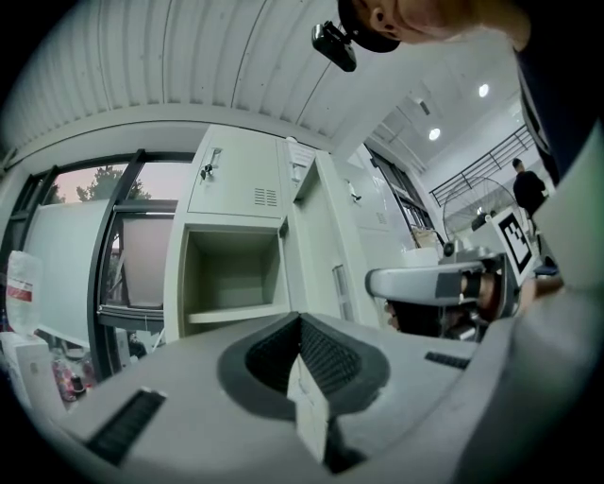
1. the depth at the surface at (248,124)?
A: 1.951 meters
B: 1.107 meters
B: 1.107 meters
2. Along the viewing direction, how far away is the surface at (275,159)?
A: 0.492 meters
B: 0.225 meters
A: 0.492 meters
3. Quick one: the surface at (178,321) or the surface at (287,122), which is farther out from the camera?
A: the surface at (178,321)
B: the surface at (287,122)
B: the surface at (287,122)
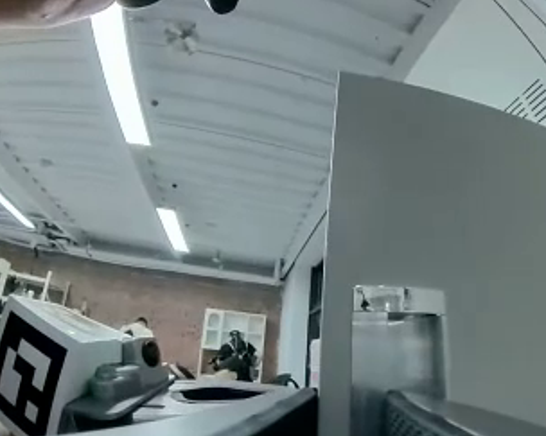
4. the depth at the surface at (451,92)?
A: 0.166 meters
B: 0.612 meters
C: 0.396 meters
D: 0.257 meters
C: 0.396 meters
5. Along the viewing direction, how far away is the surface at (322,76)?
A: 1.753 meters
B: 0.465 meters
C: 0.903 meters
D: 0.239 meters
A: 1.753 meters
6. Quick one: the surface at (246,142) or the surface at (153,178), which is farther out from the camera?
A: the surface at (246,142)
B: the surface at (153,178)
B: the surface at (153,178)
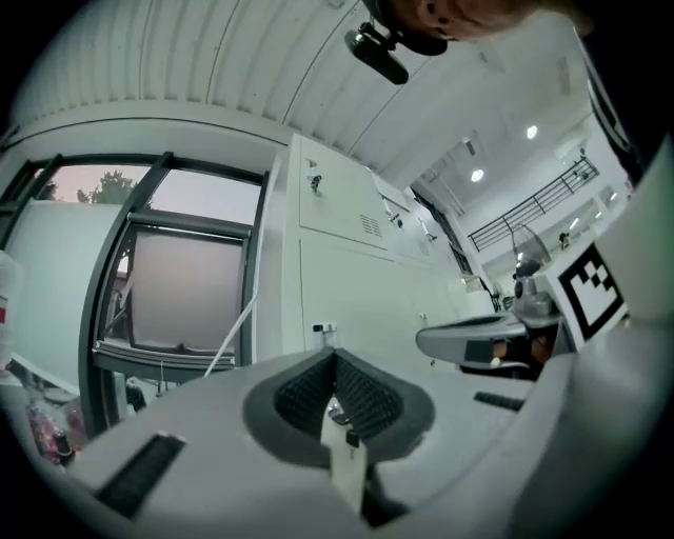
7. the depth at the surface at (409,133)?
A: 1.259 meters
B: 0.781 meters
A: 1.259 meters
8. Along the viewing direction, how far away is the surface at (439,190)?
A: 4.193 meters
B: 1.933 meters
A: 4.193 meters
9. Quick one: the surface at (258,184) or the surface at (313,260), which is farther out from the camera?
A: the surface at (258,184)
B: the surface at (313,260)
A: the surface at (258,184)
